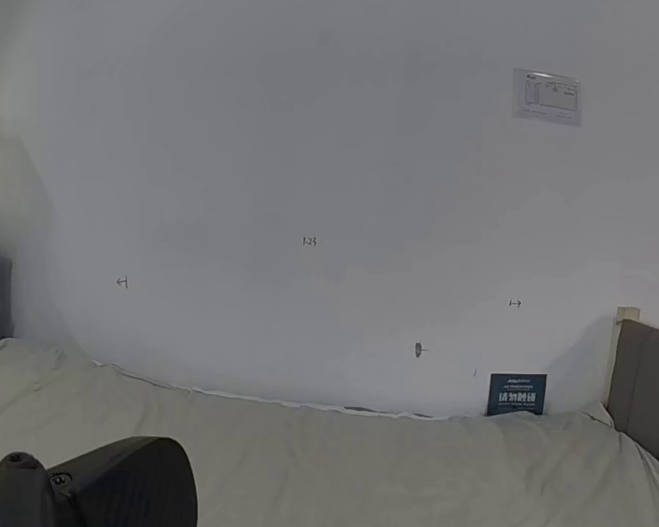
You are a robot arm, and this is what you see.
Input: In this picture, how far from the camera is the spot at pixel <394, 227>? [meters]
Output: 1.17m
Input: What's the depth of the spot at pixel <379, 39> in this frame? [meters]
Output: 1.15m
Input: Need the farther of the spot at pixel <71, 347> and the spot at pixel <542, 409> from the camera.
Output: the spot at pixel <71, 347>
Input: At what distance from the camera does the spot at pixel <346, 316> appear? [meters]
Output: 1.20m
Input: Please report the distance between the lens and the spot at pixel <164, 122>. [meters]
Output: 1.28m
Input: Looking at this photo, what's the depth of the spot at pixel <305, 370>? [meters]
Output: 1.23m
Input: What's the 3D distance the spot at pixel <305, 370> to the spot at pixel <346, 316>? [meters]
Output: 0.21m
